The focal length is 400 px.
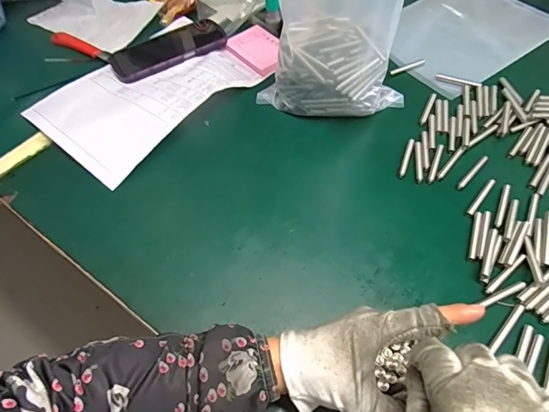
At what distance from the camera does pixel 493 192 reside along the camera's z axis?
1.415 ft

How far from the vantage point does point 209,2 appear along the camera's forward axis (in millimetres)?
720

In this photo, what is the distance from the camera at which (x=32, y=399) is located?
24.1 cm

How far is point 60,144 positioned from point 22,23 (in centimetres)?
36.2

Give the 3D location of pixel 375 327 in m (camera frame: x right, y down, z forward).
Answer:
(0.071, 0.085, 0.279)

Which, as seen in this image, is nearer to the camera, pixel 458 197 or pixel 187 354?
pixel 187 354

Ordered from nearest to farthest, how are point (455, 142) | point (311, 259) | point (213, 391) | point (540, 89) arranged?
point (213, 391) < point (311, 259) < point (455, 142) < point (540, 89)

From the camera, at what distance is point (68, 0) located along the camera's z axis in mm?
770

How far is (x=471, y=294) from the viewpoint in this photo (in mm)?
366

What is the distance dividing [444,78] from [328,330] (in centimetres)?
42.2

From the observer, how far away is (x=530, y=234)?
397 millimetres

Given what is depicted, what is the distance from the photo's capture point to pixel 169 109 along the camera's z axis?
50.8 centimetres

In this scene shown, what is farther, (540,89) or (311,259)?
(540,89)

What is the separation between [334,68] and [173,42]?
1.354ft

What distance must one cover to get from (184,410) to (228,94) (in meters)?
0.38

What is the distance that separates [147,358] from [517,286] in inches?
12.81

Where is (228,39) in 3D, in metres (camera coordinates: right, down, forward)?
(-0.071, -0.258, 0.619)

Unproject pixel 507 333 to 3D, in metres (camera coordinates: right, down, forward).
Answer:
(0.199, 0.109, 0.341)

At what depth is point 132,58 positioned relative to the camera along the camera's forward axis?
60.4 centimetres

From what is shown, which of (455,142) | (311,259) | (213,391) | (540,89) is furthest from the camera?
(540,89)

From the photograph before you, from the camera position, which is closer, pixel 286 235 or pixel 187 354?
pixel 187 354

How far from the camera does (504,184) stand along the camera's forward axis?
0.43 m

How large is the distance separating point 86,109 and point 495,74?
0.56 m
